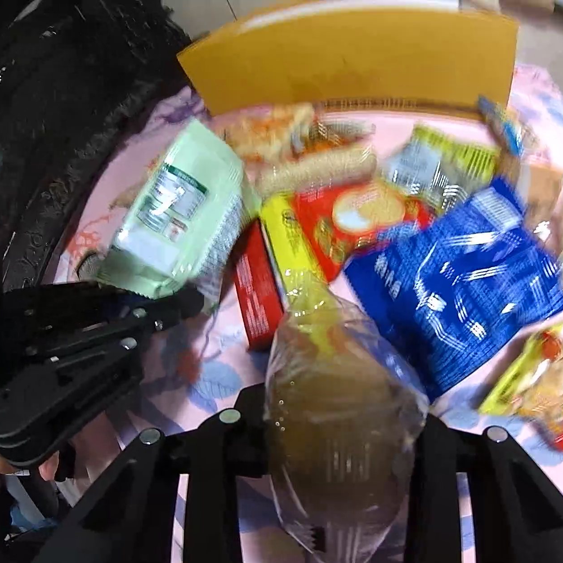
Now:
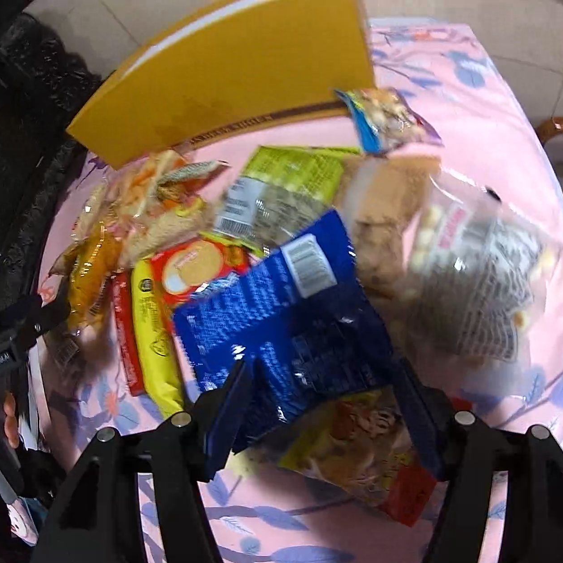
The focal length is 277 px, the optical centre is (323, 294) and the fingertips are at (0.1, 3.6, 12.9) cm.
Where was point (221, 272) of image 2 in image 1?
[404, 219]
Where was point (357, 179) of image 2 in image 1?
[522, 167]
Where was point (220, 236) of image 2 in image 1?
[396, 186]
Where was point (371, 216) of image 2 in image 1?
[538, 196]
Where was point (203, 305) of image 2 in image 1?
[402, 242]
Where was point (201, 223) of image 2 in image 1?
[372, 171]
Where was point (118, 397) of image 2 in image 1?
[205, 356]
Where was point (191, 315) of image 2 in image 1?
[383, 252]
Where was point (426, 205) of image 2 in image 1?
out of view
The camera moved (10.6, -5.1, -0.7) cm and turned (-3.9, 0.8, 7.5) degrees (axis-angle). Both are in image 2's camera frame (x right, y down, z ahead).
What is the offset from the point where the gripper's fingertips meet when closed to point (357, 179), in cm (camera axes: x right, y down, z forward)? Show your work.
Same point in image 1: (522, 167)
Lens distortion: too large to triangulate
Estimated depth: about 14.5 cm
Right of the camera: about 1.9 cm
Down from the camera: about -6.5 cm
From the fingertips = (right, down, depth) - fingertips = (1.9, -6.5, 14.5) - (0.1, 3.6, 12.9) = (1.8, -10.1, 1.6) cm
Is that point where the fingertips would close? no
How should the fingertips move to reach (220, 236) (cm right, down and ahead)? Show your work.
Same point in image 1: (396, 186)
Lens distortion: too large to triangulate
Estimated depth: about 17.5 cm
Right of the camera: about -7.0 cm
Down from the camera: about -3.9 cm
From the fingertips = (right, down, depth) - fingertips = (-7.0, -3.9, 17.5) - (0.1, 3.6, 12.9) = (-7.1, -7.5, 4.6) cm
Is that point where the fingertips would close? no
